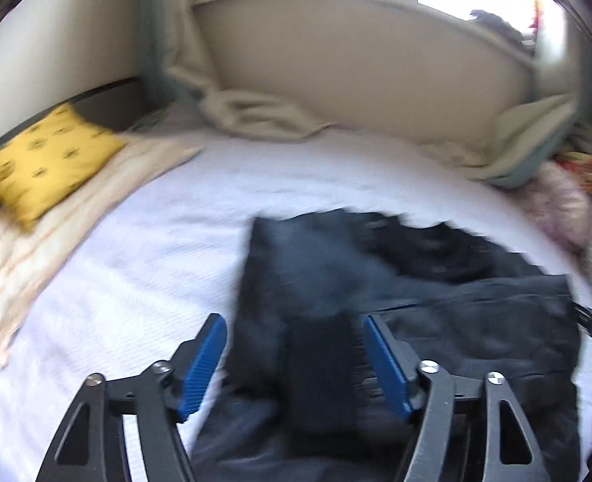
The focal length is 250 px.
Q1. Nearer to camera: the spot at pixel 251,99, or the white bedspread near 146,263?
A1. The white bedspread near 146,263.

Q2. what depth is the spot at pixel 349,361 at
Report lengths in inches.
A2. 7.0 inches.

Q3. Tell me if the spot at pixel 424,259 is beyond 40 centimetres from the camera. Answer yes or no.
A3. No.

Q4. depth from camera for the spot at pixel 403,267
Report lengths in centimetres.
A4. 29.4 centimetres.

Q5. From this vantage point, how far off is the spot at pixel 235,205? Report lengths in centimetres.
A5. 41.6 centimetres.

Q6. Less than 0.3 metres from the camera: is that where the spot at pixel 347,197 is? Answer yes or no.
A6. No.

